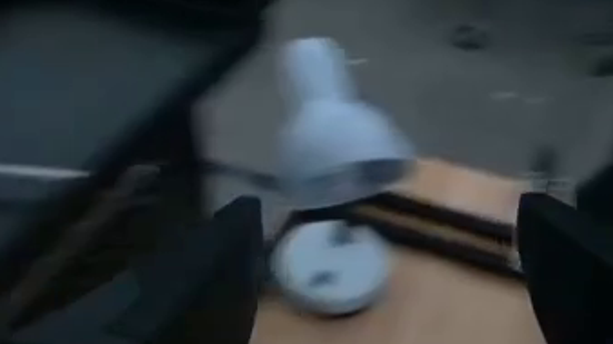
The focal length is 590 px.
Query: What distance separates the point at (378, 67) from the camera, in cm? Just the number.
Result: 257.9
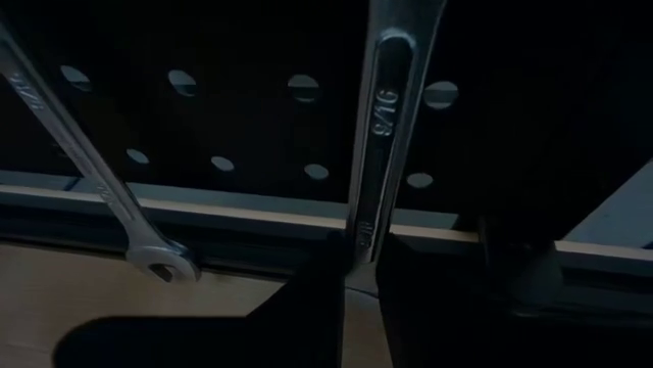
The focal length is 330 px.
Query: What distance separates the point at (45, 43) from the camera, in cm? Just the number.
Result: 8.0
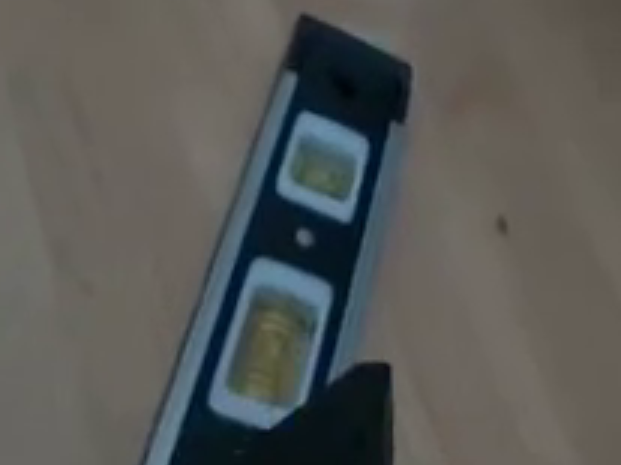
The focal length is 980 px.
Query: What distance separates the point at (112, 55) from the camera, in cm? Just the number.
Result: 28.7
